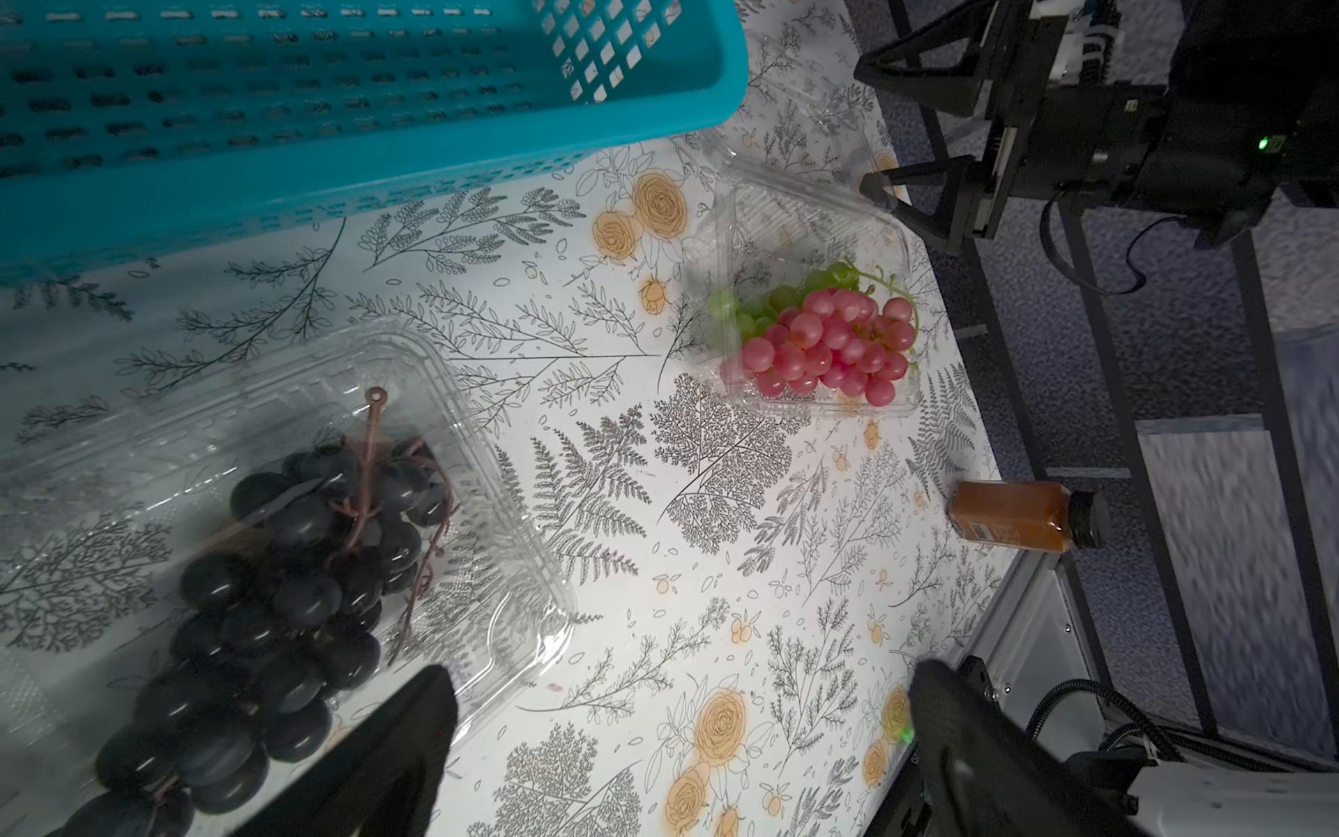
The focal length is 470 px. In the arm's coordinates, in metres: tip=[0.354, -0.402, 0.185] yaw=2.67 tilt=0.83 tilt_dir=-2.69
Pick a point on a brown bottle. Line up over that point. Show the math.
Brown bottle: pixel (1015, 517)
Where the gripper would land: (494, 575)
Gap right in the picture ≈ 0.404 m
Gap up in the picture ≈ 0.016 m
Picture right, in the arm's axes = (cos(yaw), sin(yaw)) = (cos(2.67), sin(2.67)) = (-0.891, 0.454)
Picture up, in the arm's axes = (-sin(yaw), cos(yaw)) = (-0.454, -0.891)
Move = gap right * picture right + gap up * picture up = 0.404 * (-0.891, 0.454) + 0.016 * (-0.454, -0.891) = (-0.367, 0.169) m
Goal = tip + move = (0.354, -0.402) + (-0.367, 0.169) = (-0.013, -0.233) m
Length of the move = sqrt((-0.367)^2 + 0.169^2) = 0.404 m
Lined up to begin with (within 0.02 m)? 0.404 >= 0.02, so no
